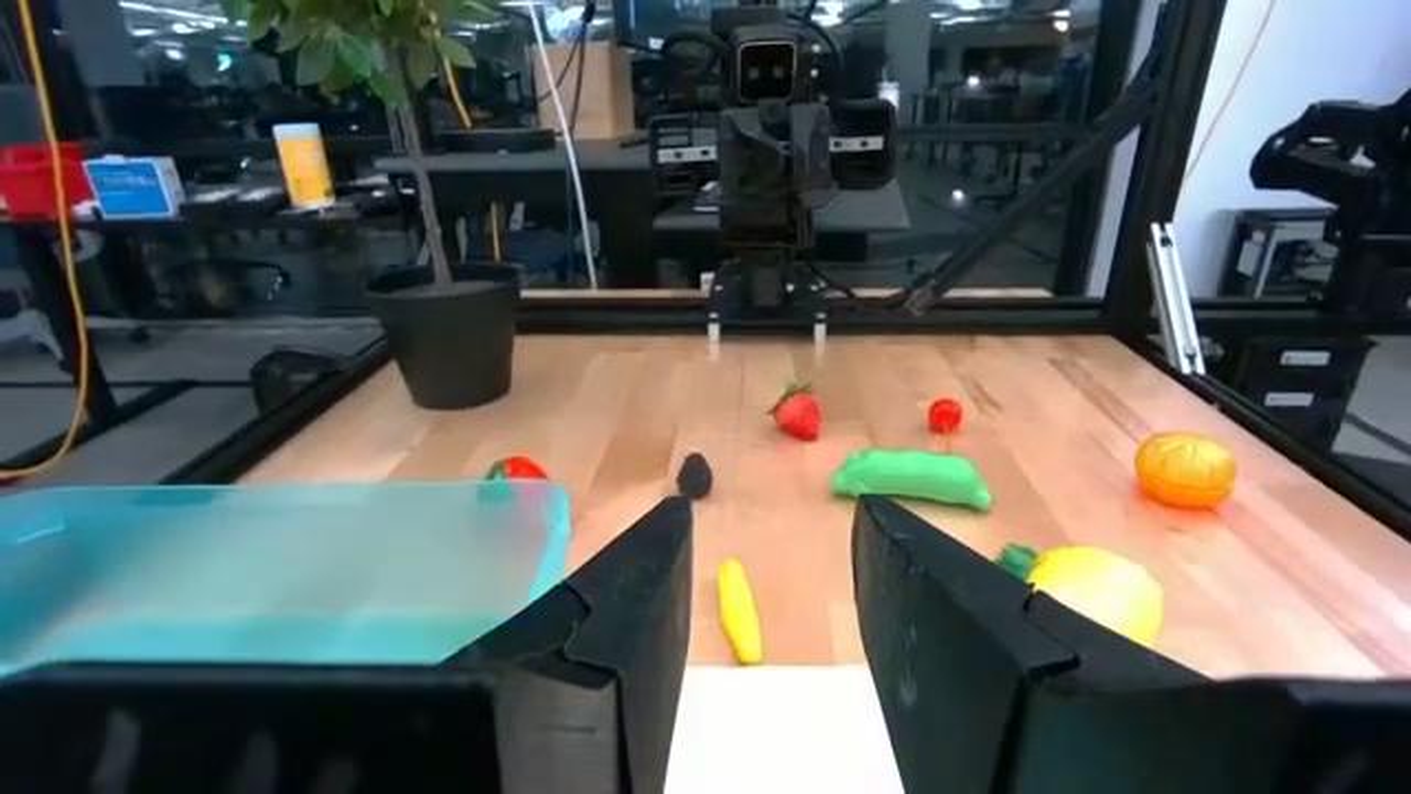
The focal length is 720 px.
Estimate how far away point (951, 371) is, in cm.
64.7
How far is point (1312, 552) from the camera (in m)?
0.391
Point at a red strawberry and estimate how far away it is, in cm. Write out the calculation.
Pixel: (796, 411)
Edges: (782, 394), (820, 432)
Size in the image = sqrt((820 - 782)^2 + (432 - 394)^2) = 54 px
Physical size ≈ 3.9 cm
Depth = focal length * physical size / size in the image = 720 * 3.9 / 54 = 52.0 cm
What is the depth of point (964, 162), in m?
3.878
